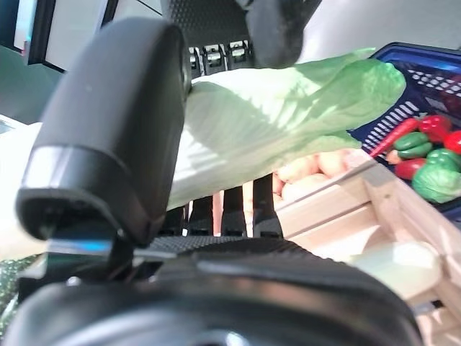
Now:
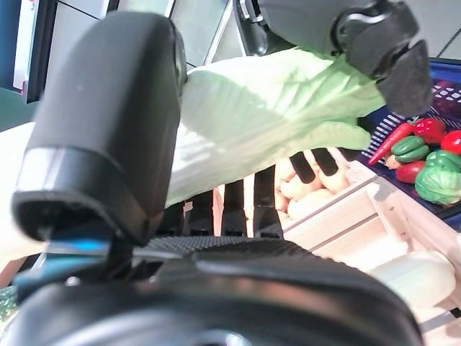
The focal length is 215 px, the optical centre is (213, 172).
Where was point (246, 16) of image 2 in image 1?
out of view
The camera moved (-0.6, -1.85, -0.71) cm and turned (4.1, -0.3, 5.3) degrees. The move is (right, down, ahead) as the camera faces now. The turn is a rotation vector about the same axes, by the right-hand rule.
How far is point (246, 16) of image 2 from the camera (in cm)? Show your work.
In image 1: out of view, so can't triangulate
Depth ≈ 16.5 cm
